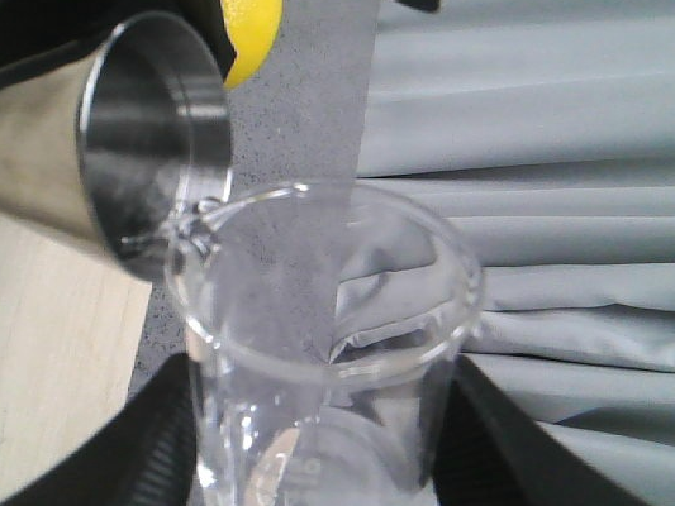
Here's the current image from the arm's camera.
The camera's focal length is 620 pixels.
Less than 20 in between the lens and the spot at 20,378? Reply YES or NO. YES
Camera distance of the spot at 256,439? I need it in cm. 10.2 cm
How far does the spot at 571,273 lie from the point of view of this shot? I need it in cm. 56.3 cm
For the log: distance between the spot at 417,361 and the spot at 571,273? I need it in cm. 50.9 cm
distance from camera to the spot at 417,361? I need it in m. 0.094 m
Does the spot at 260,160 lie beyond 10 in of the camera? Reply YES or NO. YES
